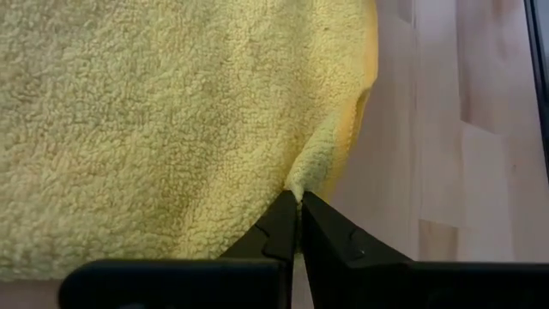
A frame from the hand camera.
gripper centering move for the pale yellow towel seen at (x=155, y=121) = left: 54 millimetres, up: 33 millimetres
